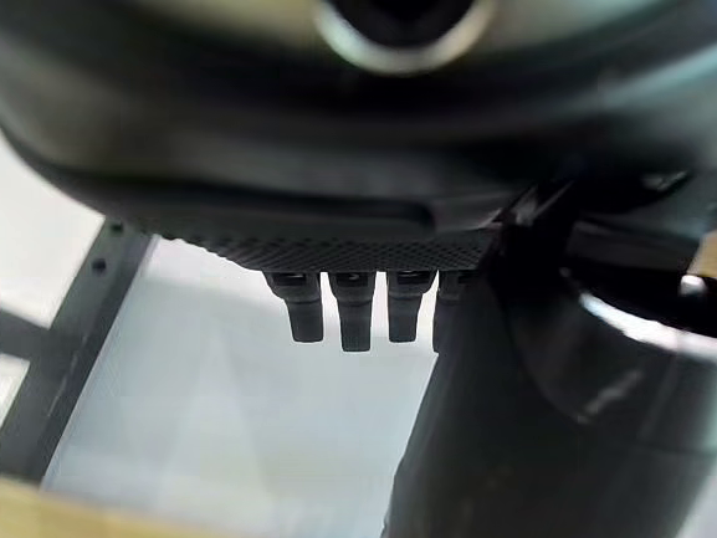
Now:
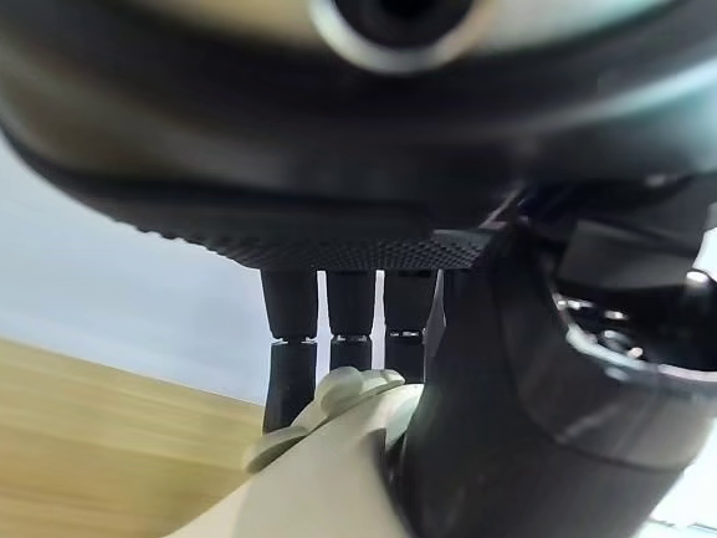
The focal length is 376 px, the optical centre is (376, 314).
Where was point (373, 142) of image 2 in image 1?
on the gripper
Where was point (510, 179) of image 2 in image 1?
on the gripper
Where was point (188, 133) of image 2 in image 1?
on the gripper
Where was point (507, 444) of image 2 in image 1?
on the gripper
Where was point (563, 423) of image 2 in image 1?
on the gripper
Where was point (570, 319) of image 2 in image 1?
on the gripper
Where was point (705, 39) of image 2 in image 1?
on the gripper
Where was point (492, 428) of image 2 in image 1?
on the gripper
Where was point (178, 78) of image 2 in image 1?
on the gripper
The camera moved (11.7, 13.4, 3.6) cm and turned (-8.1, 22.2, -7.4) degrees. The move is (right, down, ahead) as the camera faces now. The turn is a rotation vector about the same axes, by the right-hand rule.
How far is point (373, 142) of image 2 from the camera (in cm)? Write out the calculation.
In image 1: it moves with the camera, so can't triangulate
Depth ≈ 5.0 cm
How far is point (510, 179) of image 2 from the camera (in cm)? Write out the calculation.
In image 1: it moves with the camera, so can't triangulate
Depth ≈ 5.4 cm
